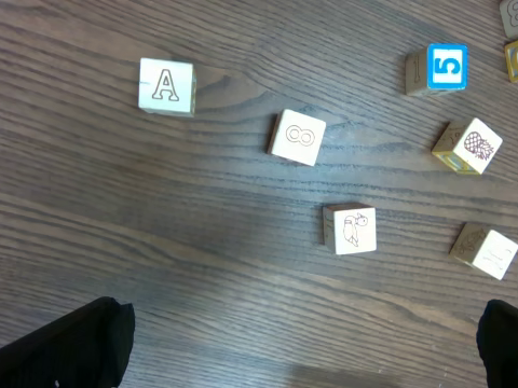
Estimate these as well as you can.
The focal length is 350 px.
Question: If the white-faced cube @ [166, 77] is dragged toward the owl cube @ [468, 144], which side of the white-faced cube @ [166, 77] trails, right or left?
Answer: left

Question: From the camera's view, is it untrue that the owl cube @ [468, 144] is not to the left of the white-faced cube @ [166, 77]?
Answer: no

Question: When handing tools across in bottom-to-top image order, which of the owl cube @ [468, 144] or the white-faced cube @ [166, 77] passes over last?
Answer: the white-faced cube

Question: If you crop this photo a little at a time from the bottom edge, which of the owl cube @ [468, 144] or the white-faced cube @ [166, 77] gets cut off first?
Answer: the owl cube

